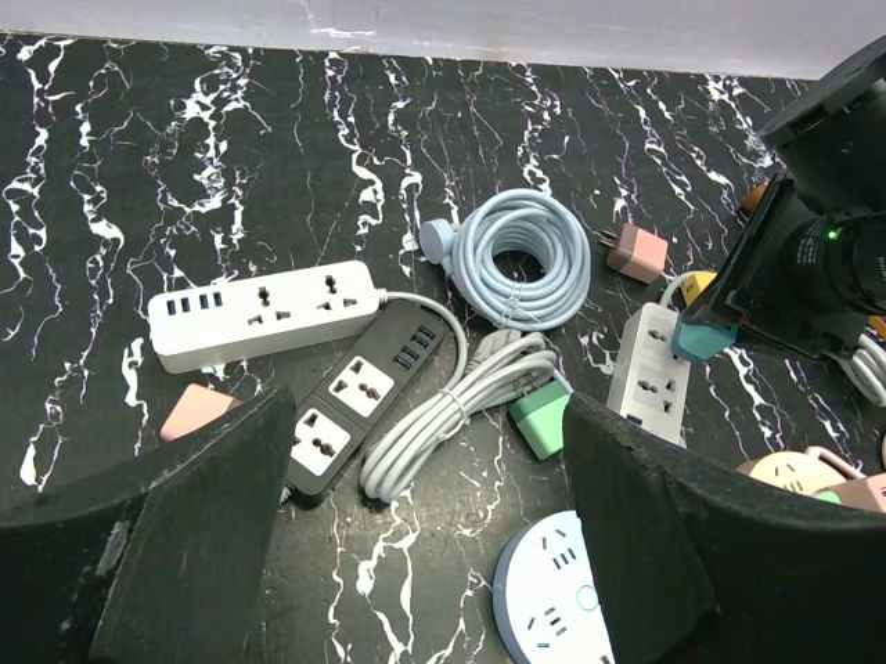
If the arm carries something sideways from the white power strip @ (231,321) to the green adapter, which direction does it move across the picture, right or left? right
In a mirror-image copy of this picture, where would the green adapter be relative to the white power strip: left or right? left
